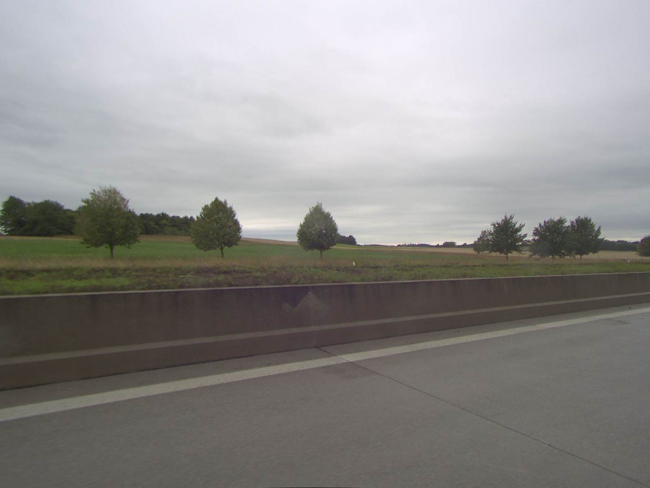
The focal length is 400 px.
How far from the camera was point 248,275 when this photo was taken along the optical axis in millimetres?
6686

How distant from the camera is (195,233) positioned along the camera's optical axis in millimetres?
37809

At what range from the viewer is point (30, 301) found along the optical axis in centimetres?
419

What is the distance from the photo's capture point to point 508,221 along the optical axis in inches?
2515

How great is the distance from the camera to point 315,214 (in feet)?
143

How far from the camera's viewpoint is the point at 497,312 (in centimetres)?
855

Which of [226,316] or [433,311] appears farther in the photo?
[433,311]

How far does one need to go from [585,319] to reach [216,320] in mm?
8035

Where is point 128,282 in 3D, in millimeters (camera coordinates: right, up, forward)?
(-2541, -483, 5103)

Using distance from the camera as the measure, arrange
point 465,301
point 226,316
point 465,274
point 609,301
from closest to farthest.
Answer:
point 226,316, point 465,301, point 465,274, point 609,301

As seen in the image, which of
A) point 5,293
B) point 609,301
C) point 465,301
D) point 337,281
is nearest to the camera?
point 5,293

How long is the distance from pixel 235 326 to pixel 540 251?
7629 cm

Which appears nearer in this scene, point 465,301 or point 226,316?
point 226,316

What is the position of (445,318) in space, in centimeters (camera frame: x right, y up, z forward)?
(227, -136, 766)

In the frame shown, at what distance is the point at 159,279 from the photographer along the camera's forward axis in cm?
541

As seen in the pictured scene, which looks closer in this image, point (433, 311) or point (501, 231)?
point (433, 311)

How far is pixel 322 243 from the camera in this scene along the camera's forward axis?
4440 centimetres

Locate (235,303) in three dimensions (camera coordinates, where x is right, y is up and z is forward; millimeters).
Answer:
(-1224, -781, 5451)

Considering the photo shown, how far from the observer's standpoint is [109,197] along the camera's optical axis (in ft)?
108

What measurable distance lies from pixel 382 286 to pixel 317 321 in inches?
58.0

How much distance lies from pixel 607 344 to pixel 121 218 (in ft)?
114

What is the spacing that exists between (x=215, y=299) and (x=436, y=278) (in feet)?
14.3

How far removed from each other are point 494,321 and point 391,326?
271cm
